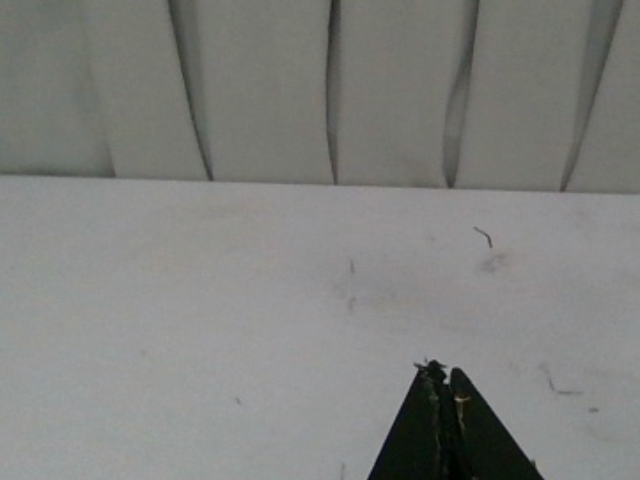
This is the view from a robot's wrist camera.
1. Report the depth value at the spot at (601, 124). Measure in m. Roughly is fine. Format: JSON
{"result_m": 0.62}
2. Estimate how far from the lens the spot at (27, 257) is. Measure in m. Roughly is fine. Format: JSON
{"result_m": 0.62}
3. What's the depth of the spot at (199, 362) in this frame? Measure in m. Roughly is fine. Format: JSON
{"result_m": 0.50}
